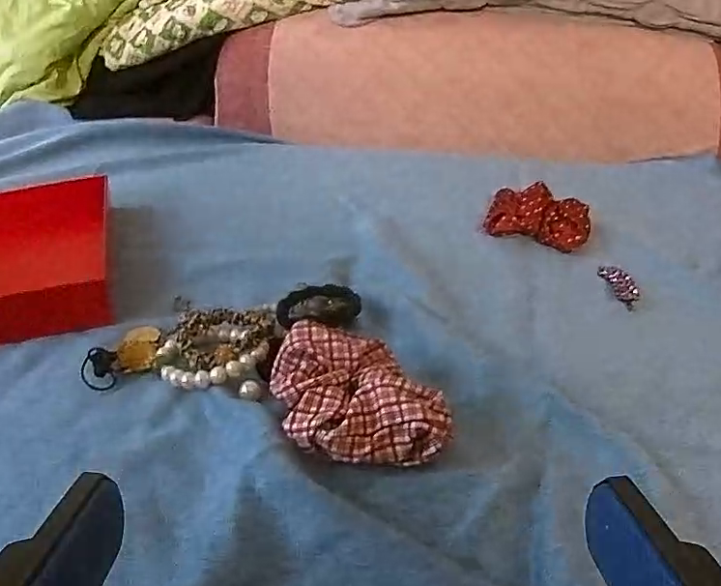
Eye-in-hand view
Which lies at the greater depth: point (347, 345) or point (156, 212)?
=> point (156, 212)
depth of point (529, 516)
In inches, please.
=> approximately 9.4 in
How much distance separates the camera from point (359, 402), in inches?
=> approximately 10.4 in
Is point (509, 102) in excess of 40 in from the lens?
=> nope
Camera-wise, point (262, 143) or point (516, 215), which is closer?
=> point (516, 215)
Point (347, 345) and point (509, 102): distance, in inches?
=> approximately 22.1 in
